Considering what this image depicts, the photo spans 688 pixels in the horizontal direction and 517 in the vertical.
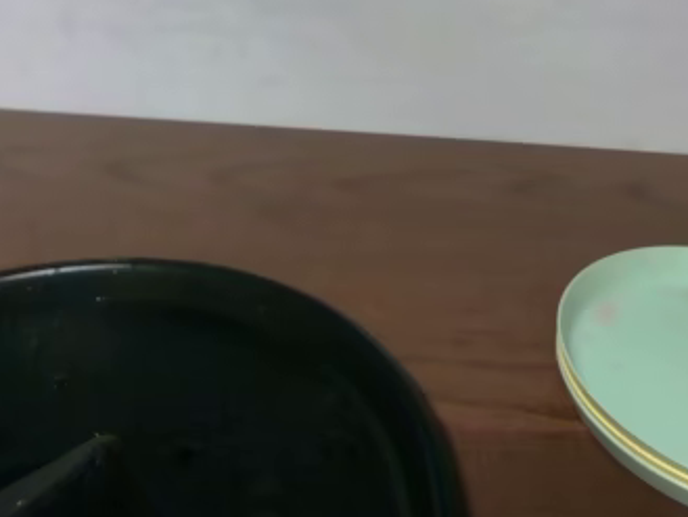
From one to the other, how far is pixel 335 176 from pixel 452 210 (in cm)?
10.6

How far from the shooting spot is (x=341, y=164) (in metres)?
0.567

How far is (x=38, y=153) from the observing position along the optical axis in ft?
1.994

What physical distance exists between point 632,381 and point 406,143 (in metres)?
0.334

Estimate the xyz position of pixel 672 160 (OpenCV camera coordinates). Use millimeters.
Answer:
(286, -85, 553)

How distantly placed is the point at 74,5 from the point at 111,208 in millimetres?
222

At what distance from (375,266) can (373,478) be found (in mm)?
168

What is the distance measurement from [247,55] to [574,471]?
1.505ft

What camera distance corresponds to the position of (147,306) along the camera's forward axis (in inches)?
15.88

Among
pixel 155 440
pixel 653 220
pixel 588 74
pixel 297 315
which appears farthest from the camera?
pixel 588 74

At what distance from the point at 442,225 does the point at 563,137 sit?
183mm

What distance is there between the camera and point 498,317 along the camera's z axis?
1.267 ft

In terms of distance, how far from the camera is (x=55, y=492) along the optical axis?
3.49 inches

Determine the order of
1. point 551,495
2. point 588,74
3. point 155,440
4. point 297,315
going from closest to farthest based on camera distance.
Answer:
point 551,495
point 155,440
point 297,315
point 588,74

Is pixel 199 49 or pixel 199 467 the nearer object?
pixel 199 467

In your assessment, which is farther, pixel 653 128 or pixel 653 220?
pixel 653 128

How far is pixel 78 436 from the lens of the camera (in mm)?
331

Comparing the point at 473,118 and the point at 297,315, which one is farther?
the point at 473,118

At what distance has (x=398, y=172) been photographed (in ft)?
1.809

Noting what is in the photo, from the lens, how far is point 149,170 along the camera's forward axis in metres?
0.573

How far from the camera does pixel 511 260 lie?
1.431ft

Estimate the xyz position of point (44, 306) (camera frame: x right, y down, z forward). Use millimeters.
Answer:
(-162, 26, 405)

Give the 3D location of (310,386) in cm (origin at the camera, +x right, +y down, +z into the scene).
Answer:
(-1.5, 6.3, 34.6)
